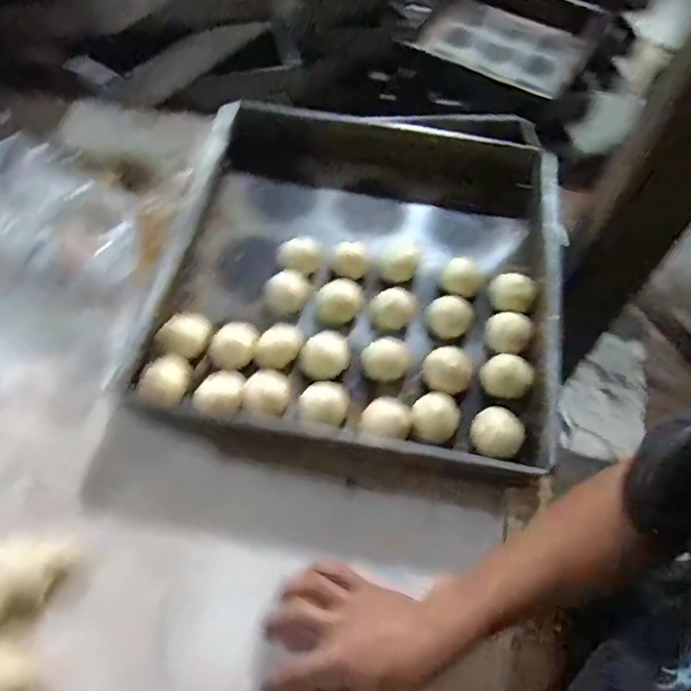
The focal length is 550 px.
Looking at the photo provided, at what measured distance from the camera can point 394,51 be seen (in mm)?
1394

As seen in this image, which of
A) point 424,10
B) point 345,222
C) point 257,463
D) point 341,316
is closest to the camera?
point 257,463

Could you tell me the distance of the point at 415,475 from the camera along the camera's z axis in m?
0.53

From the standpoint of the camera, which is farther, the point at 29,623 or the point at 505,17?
the point at 505,17

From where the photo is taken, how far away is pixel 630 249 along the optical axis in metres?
0.64

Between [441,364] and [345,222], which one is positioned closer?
[441,364]

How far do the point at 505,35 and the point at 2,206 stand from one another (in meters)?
1.52

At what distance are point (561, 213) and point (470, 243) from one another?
110 mm

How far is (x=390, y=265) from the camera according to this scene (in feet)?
2.10

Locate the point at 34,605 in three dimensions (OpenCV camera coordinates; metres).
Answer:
(-0.255, 0.213, 0.446)

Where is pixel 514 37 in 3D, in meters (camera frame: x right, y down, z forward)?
(0.482, -0.877, 1.549)

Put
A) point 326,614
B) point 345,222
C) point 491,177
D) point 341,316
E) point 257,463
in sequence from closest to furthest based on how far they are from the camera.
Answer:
point 326,614 → point 257,463 → point 341,316 → point 345,222 → point 491,177

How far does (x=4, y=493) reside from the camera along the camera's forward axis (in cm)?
51.3

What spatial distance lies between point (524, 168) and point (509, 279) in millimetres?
180

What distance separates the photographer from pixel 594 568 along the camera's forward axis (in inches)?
16.67

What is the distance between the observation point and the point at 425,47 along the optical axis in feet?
5.07

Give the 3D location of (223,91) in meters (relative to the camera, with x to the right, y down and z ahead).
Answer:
(-0.202, -0.420, 0.889)

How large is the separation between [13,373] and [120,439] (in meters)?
0.15

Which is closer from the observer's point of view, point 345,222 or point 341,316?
point 341,316

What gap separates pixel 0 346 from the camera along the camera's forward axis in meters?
0.54

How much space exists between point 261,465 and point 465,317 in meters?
0.26

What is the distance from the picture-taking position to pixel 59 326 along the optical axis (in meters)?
0.57

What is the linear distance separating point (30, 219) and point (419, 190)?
496mm
